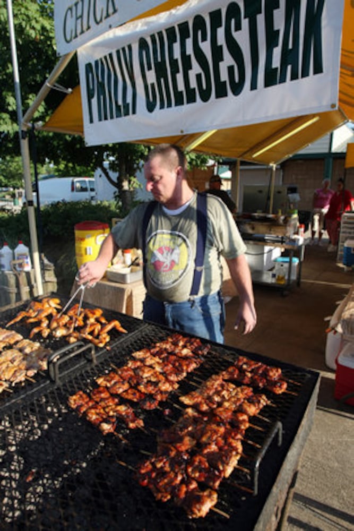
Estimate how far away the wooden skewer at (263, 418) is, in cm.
161.1
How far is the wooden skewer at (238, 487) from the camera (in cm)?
124.0
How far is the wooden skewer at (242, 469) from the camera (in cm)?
134.5
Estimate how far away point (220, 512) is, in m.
1.16
